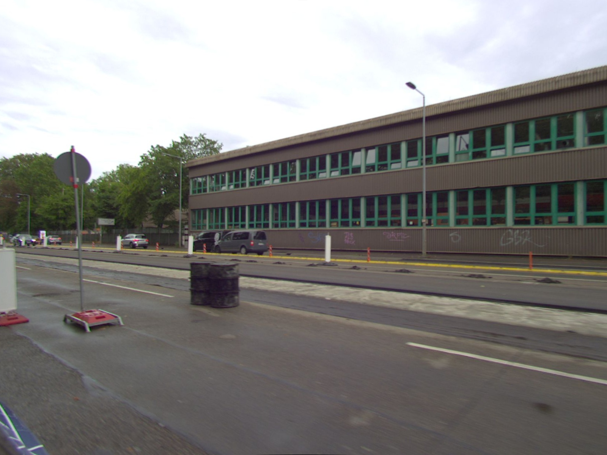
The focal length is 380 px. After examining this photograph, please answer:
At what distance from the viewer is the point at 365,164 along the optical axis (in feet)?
101

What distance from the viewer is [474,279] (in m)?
10.9

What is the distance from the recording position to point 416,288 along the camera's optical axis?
9.61 m

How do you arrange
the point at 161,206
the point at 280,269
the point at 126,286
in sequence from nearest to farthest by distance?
1. the point at 126,286
2. the point at 280,269
3. the point at 161,206

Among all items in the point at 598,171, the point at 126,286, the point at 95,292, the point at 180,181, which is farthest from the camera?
the point at 180,181

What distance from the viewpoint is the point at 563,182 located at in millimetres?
21841

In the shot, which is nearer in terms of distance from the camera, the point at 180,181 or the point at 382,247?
the point at 382,247

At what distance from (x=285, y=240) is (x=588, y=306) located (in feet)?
98.3

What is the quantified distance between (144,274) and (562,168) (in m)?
23.0

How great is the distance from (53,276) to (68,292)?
5.59 m

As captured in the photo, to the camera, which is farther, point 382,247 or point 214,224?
point 214,224

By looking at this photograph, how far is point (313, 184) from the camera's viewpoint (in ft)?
112

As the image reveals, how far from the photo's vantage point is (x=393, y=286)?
10135 millimetres

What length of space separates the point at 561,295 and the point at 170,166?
4435 centimetres

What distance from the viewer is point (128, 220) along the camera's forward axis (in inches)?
2026

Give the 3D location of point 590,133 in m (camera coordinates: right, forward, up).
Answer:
(16.08, 21.09, 5.14)

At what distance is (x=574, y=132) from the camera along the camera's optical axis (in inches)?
1031

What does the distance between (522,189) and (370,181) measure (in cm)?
1137

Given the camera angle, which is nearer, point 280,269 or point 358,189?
point 280,269

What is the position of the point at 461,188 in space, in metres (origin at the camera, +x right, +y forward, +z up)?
(10.65, 25.50, 2.59)

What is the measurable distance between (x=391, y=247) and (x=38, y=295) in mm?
23251

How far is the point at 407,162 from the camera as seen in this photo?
28.4 metres

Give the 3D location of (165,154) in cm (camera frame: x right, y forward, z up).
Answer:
(-1763, 4829, 901)
